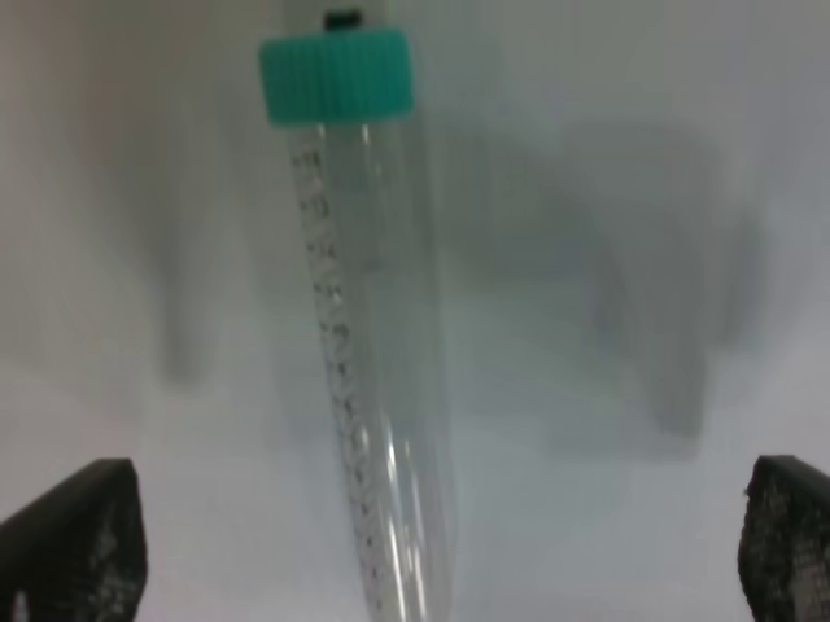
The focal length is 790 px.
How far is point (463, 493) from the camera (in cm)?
15.1
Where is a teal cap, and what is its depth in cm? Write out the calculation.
Pixel: (339, 77)
Endpoints: (261, 78), (411, 73)
Size in pixels = √((411 − 261)² + (78 − 73)²) = 150 px
Physical size ≈ 2.3 cm
Distance from the camera = focal length × physical size ÷ size in pixels = 790 × 2.3 ÷ 150 = 12.1 cm
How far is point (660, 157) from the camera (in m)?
0.130
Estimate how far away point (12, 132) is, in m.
0.129
